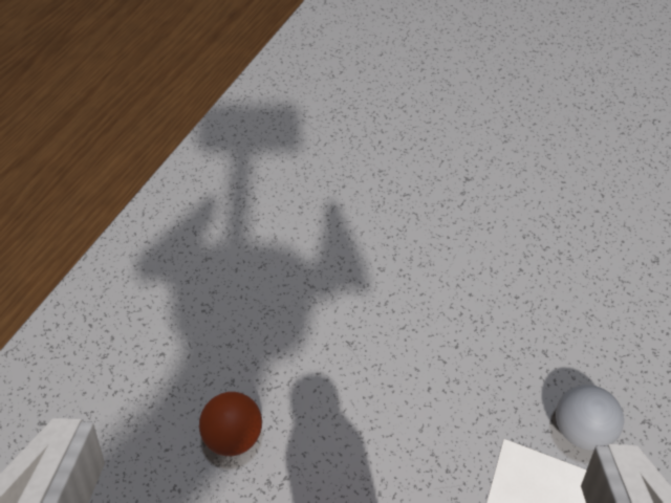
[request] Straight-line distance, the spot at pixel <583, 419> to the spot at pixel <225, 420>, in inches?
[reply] 8.5 inches.
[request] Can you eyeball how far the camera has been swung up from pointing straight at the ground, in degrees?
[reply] 32 deg.
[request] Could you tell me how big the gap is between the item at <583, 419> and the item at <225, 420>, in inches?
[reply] 7.3 inches.
